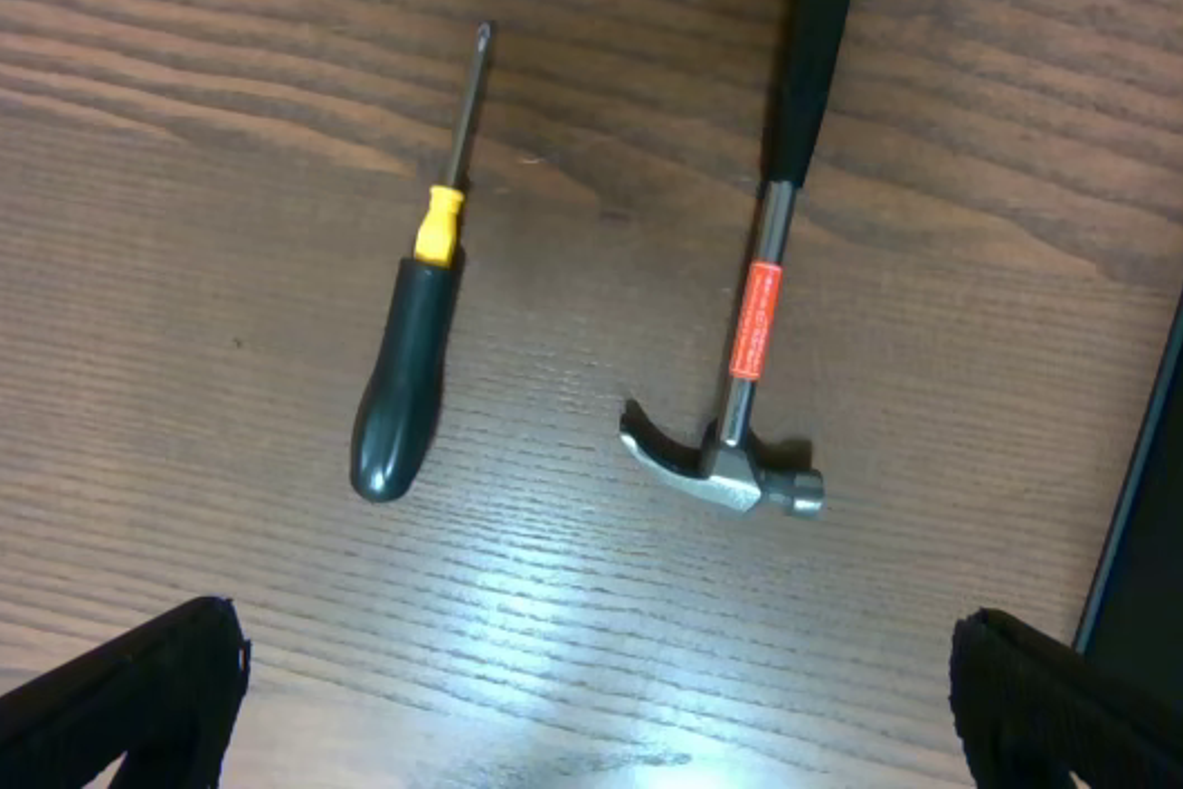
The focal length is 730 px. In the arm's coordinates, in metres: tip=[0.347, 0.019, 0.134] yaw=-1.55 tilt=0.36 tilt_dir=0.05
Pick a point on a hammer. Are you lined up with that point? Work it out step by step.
Hammer: at (721, 474)
Going straight down, the gripper lands at: (602, 448)
Gap right in the picture ≈ 0.037 m
Gap up in the picture ≈ -0.005 m
Picture right, in the arm's axes = (cos(yaw), sin(yaw)) = (cos(-1.55), sin(-1.55)) = (0.021, -1.000)
Picture up, in the arm's axes = (-sin(yaw), cos(yaw)) = (1.000, 0.021)
Move = gap right × picture right + gap up × picture up = 0.037 × (0.021, -1.000) + (-0.005) × (1.000, 0.021) = (-0.004, -0.037) m
Target = tip + move = (0.347, 0.019) + (-0.004, -0.037) = (0.343, -0.018) m
Distance to move = √((-0.004)² + (-0.037)²) = 0.037 m
Lined up (within 0.02 m)? 0.037 ≥ 0.02, so no
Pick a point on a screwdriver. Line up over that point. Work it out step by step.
Screwdriver: at (399, 410)
Going straight down, the gripper lands at: (602, 448)
Gap right in the picture ≈ -0.062 m
Gap up in the picture ≈ 0.014 m
Picture right, in the arm's axes = (cos(yaw), sin(yaw)) = (cos(-1.55), sin(-1.55)) = (0.021, -1.000)
Picture up, in the arm's axes = (-sin(yaw), cos(yaw)) = (1.000, 0.021)
Move = gap right × picture right + gap up × picture up = -0.062 × (0.021, -1.000) + 0.014 × (1.000, 0.021) = (0.013, 0.062) m
Target = tip + move = (0.347, 0.019) + (0.013, 0.062) = (0.360, 0.081) m
Distance to move = √(0.013² + 0.062²) = 0.063 m
Lined up before moving (within 0.02 m)? 0.063 ≥ 0.02, so no
